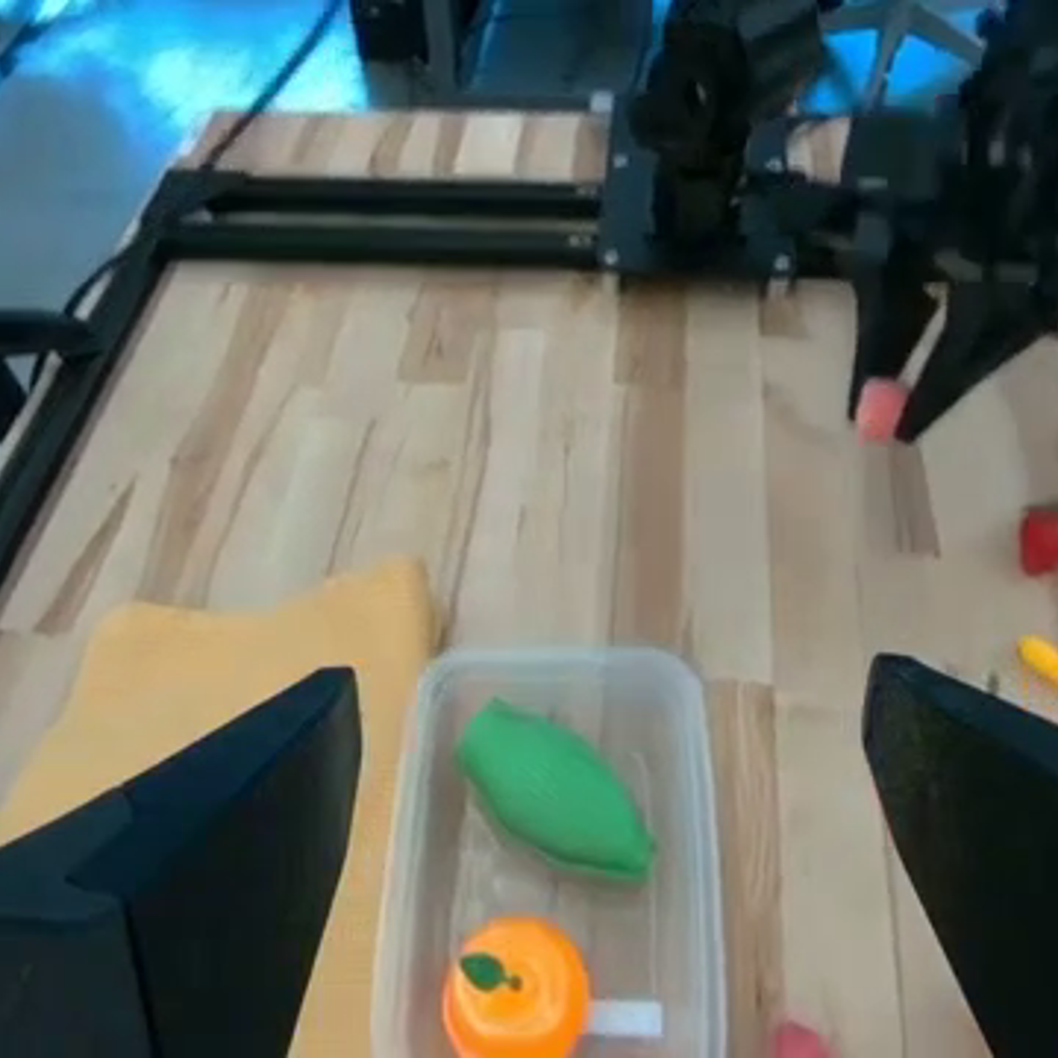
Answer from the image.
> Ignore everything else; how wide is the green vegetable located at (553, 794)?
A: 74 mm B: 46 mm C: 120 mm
B
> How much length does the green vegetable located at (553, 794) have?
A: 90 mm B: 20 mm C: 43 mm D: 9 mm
A
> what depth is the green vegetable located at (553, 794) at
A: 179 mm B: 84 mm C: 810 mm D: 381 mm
D
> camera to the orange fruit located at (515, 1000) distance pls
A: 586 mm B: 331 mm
B
